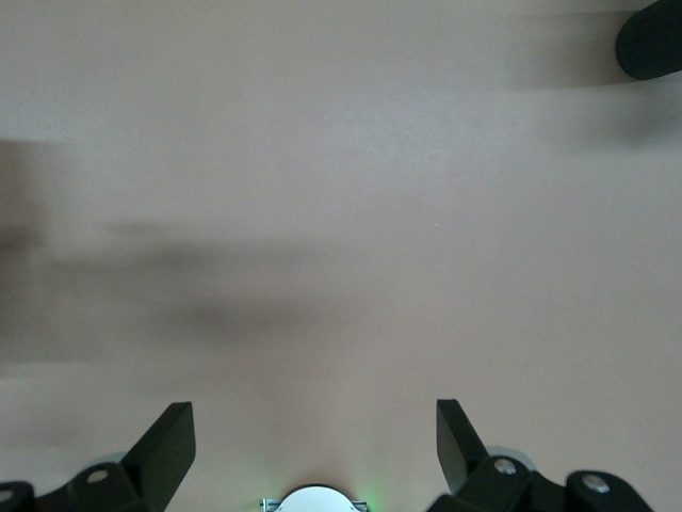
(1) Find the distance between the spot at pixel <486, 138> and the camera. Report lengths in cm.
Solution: 61.0
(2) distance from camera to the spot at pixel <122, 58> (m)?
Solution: 0.589
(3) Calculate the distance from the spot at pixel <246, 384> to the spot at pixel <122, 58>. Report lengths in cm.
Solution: 53.2
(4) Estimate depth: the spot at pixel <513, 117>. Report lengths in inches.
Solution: 23.8
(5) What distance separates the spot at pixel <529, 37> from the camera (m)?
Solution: 0.583
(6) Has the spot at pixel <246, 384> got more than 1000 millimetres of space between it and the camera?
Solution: no
